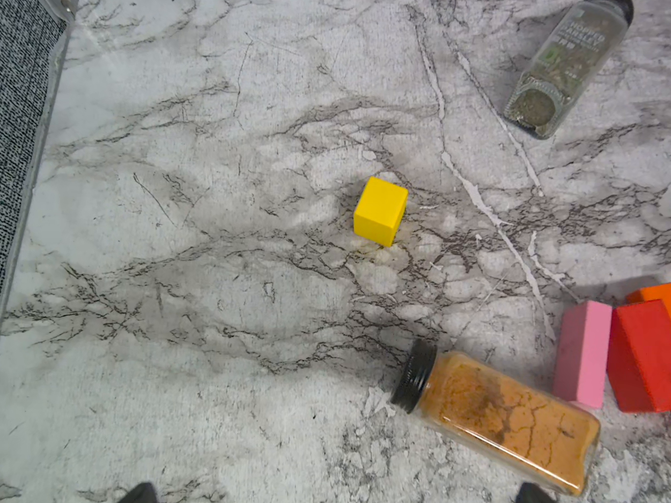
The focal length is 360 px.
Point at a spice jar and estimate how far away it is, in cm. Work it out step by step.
Location: (504, 418)
Endpoints: (481, 452), (515, 380)
Apparent span = √((515 - 481)² + (452 - 380)²) = 80 px
Actual span ≈ 4.1 cm
Depth = focal length × actual span / apparent span = 360 × 4.1 / 80 = 18.4 cm
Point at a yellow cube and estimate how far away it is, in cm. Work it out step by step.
Location: (383, 199)
Endpoints: (358, 203), (400, 219)
Apparent span = √((400 - 358)² + (219 - 203)²) = 45 px
Actual span ≈ 3.0 cm
Depth = focal length × actual span / apparent span = 360 × 3.0 / 45 = 24.0 cm
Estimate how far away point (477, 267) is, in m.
0.26
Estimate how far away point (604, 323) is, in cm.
21.4
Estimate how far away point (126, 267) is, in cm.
27.5
